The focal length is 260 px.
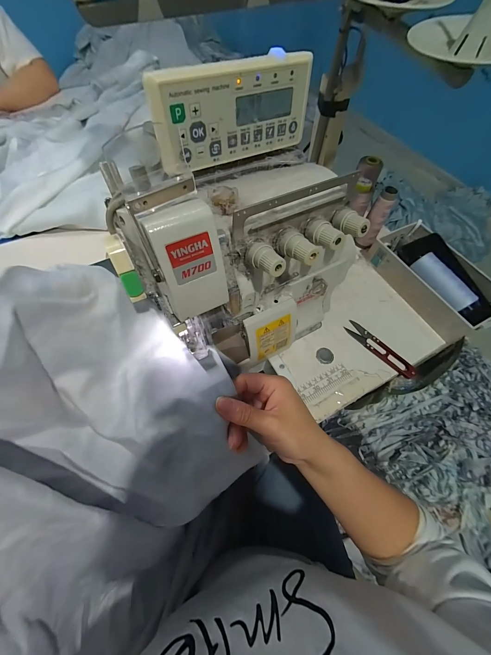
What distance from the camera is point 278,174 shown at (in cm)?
27.1

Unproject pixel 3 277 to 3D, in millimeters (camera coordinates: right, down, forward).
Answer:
(-162, -34, 175)

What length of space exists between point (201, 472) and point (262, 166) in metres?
0.339

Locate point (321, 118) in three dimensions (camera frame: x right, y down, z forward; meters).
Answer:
(0.148, -0.408, 0.511)

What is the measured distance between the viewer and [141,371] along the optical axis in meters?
0.258

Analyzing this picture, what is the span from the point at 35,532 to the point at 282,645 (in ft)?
0.771

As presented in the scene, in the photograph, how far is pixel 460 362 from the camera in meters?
0.765

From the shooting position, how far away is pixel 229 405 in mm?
257

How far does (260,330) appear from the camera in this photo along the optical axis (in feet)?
1.015

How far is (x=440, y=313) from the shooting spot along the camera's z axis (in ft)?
1.345

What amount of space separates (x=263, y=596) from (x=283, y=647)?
0.045 meters

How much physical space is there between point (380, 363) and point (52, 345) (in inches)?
16.17

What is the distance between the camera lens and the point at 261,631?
246 mm

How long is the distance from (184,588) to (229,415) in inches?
14.14

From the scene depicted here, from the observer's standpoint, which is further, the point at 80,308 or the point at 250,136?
the point at 250,136

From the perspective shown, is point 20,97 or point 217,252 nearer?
point 217,252

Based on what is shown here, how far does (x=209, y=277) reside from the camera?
0.207 metres

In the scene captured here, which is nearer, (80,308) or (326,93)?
(80,308)

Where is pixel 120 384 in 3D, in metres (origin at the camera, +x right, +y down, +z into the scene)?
(-0.119, 0.054, 0.248)

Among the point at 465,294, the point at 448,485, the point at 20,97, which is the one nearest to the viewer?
the point at 465,294

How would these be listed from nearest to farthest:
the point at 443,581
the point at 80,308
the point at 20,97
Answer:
the point at 80,308
the point at 443,581
the point at 20,97

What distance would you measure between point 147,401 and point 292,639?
0.249 meters

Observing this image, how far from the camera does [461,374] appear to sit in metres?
0.730
